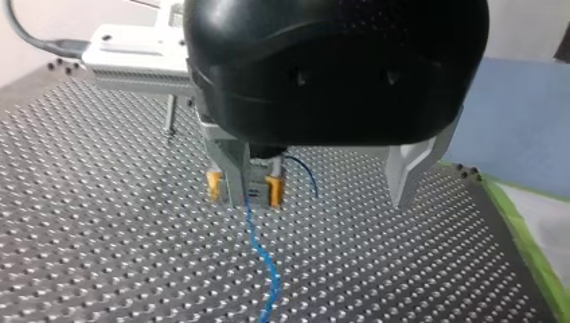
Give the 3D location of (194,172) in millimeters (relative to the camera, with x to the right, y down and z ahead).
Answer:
(-128, 3, 557)

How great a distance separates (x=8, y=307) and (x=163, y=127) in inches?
14.15

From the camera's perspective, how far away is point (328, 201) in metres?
0.59

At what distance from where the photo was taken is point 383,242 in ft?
1.77

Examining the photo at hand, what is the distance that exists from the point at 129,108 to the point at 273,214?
1.037 feet

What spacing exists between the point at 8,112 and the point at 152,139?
19.2 cm

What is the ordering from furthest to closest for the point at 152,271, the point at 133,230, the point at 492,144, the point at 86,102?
the point at 492,144 > the point at 86,102 > the point at 133,230 > the point at 152,271

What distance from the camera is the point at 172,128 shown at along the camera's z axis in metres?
0.63

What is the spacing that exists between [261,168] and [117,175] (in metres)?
0.25

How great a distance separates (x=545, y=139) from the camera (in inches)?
31.22

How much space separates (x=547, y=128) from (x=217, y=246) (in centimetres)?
68.4

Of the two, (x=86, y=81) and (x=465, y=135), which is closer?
(x=86, y=81)

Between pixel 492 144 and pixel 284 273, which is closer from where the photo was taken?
pixel 284 273

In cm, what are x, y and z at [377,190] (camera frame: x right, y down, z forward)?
(14.1, 3.2, 64.9)

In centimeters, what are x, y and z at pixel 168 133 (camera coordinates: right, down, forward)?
(-18.3, -5.6, 62.5)

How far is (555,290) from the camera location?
1.807 ft

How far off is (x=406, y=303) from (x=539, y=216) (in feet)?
1.39

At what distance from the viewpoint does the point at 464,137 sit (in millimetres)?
824

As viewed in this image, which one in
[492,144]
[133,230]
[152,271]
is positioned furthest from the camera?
[492,144]

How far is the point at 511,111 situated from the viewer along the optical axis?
783 millimetres

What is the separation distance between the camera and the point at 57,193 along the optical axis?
17.94 inches

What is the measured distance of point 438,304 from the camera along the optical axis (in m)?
0.47

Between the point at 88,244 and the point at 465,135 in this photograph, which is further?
the point at 465,135
